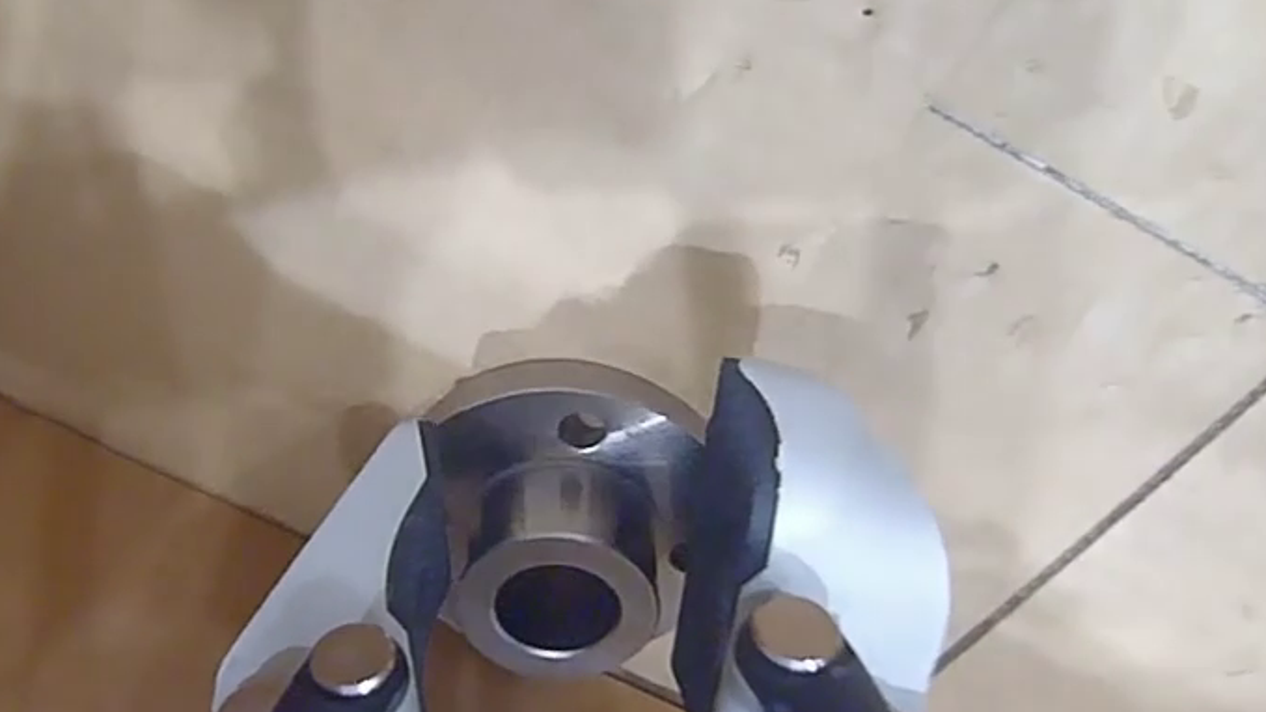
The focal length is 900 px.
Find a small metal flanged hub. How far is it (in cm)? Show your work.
Position in the image: (562, 465)
Edge pixels: (565, 360), (565, 675)
Span in the image = 675 - 360 = 315 px
Physical span ≈ 4.6 cm
Depth = focal length * physical span / span in the image = 900 * 4.6 / 315 = 13.1 cm
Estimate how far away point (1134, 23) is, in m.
0.10
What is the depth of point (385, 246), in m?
0.12
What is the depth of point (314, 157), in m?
0.12
